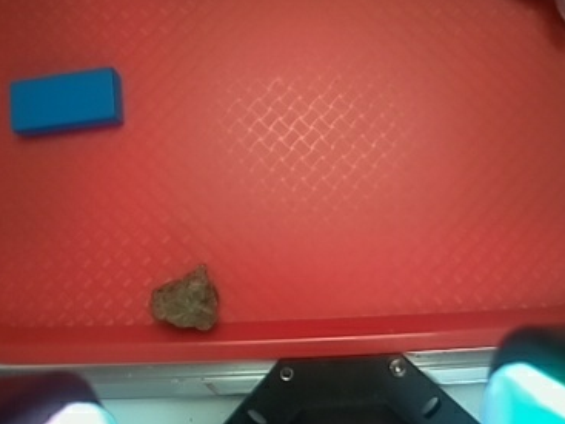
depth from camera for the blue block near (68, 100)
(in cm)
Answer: 28.9 cm.
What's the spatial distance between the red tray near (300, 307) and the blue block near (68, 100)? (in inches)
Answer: 7.0 in.
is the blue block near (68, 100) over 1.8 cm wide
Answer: Yes.
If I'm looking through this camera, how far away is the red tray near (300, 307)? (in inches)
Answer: 11.3 in.
